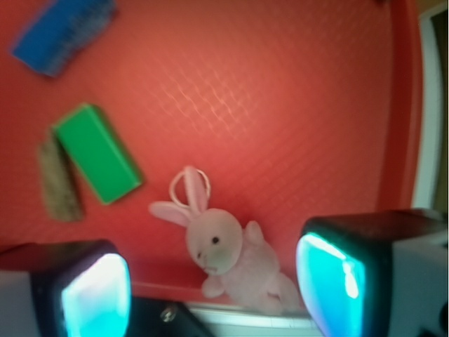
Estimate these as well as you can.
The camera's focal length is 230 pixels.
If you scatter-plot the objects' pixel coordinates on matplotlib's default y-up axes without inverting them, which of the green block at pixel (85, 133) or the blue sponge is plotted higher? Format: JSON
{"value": "the green block"}
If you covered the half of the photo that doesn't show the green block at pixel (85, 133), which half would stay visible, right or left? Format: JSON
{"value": "left"}
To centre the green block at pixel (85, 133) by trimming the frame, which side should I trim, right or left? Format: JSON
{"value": "right"}
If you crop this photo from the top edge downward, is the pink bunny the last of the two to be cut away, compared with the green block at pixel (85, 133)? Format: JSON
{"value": "yes"}
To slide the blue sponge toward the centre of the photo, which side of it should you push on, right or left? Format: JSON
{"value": "left"}
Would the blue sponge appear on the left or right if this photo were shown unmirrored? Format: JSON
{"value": "left"}
